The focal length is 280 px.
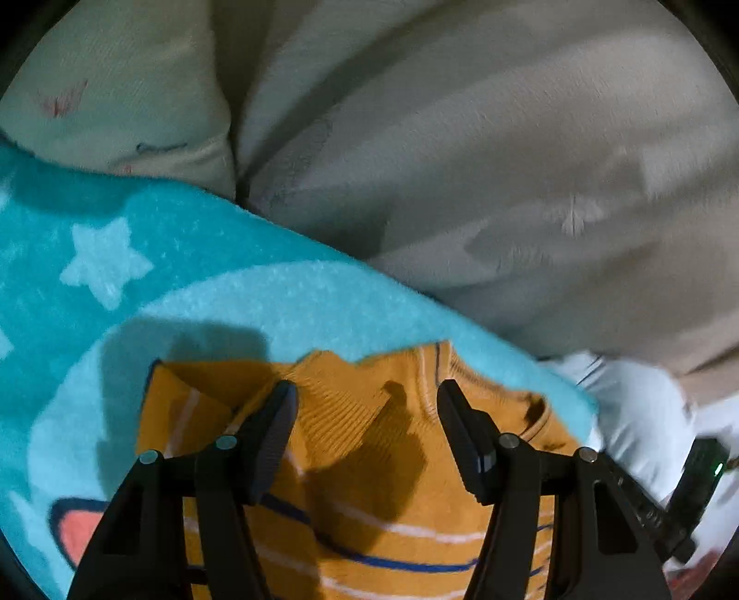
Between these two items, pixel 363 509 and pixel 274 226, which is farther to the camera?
pixel 274 226

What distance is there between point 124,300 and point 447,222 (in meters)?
0.204

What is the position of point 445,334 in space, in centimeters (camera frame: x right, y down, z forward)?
(5.5, 1.7, 19.8)

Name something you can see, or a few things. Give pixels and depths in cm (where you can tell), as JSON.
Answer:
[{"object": "pale cushion", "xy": [106, 93]}, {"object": "small mustard-yellow knit sweater", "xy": [369, 439], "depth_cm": 12.6}, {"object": "turquoise star blanket", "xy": [193, 259], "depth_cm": 12.6}]

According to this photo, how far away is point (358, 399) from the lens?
0.132 metres

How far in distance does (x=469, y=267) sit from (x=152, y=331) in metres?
0.220

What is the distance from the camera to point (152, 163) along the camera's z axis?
0.114 m

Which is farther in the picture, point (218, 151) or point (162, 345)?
point (218, 151)

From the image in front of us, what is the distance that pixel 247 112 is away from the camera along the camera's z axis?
133mm

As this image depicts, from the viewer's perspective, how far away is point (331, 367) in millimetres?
135

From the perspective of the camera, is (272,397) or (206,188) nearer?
(272,397)

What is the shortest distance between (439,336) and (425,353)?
4.2 centimetres

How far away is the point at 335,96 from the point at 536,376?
294mm

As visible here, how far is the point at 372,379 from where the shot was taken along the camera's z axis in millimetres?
141

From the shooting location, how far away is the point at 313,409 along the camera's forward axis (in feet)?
0.394

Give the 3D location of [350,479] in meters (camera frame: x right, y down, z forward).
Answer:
(-0.008, 0.078, 0.115)

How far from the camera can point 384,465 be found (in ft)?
0.406

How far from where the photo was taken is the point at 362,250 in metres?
0.225
